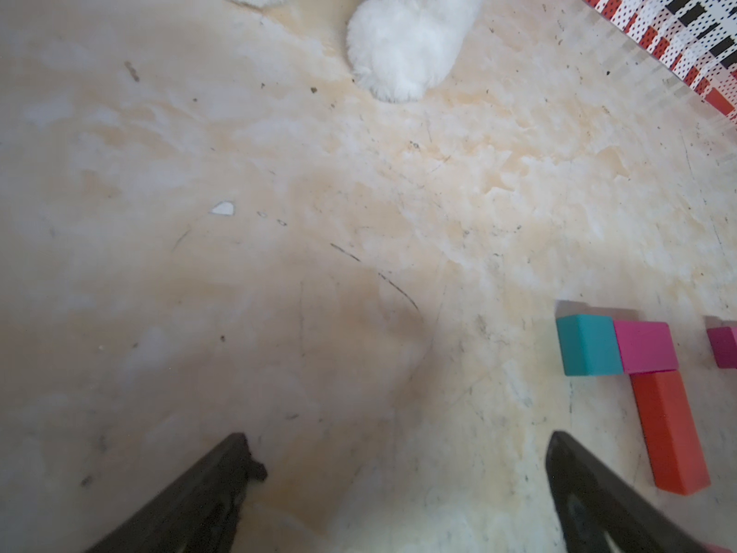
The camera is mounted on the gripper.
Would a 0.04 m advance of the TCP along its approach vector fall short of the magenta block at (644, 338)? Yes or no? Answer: Yes.
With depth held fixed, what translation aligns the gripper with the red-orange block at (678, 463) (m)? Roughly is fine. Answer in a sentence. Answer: Centering the claw on the red-orange block at (678, 463) means moving it 0.16 m to the right and 0.08 m down.
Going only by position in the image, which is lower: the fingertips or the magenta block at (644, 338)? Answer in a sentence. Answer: The fingertips are lower in the image.
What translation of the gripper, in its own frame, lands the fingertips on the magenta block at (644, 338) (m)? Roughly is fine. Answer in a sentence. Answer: Using the gripper's own axes, the move from the fingertips to the magenta block at (644, 338) is 0.15 m to the right, 0.03 m down and 0.09 m forward.
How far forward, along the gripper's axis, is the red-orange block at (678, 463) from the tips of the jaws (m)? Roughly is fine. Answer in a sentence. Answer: Ignoring sideways offset, the red-orange block at (678, 463) is ahead of the fingertips along the gripper's pointing direction by 0.05 m.
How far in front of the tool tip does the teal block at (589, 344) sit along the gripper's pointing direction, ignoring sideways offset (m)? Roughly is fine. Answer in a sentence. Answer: Depth-wise, along the approach, the teal block at (589, 344) lies in front of the fingers by 0.07 m.
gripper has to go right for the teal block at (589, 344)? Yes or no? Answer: Yes.
